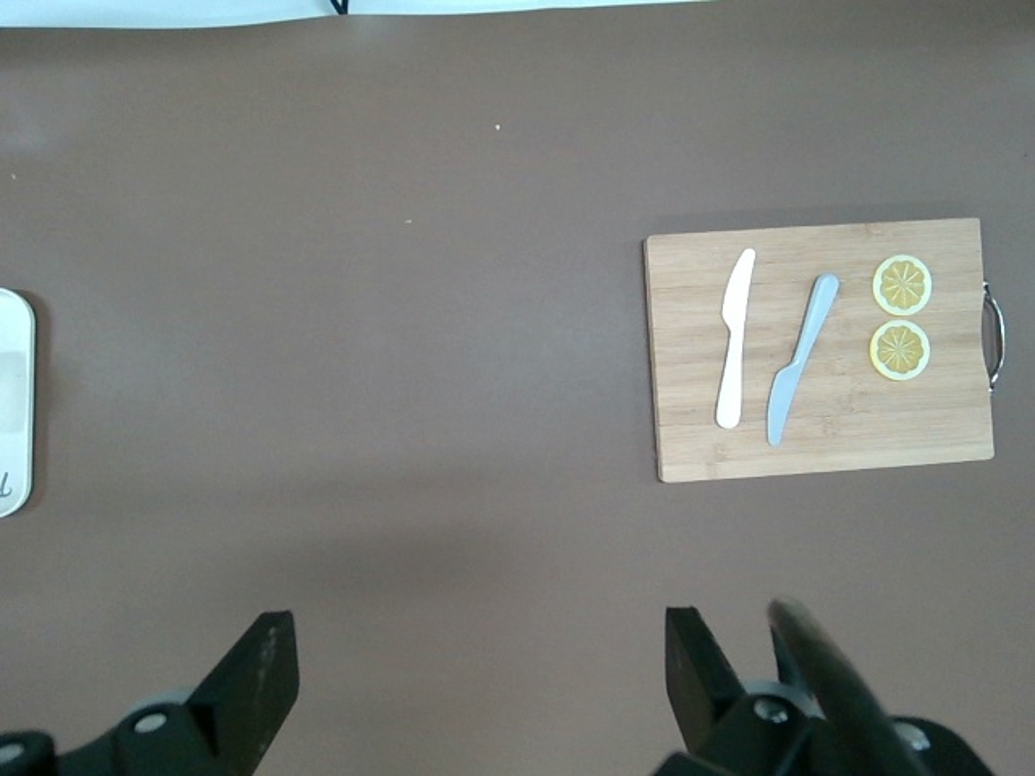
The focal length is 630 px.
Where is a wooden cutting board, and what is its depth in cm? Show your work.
Location: (857, 419)
Edge pixels: (653, 359), (980, 339)
Size in pixels = sqrt((980 - 653)**2 + (359 - 339)**2) = 328 px
True size ~ 32.4 cm
Distance = focal length * true size / size in pixels = 630 * 32.4 / 328 = 62.2 cm
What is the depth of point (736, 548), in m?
0.610
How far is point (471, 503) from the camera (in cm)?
60.6
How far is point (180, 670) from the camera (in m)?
0.599
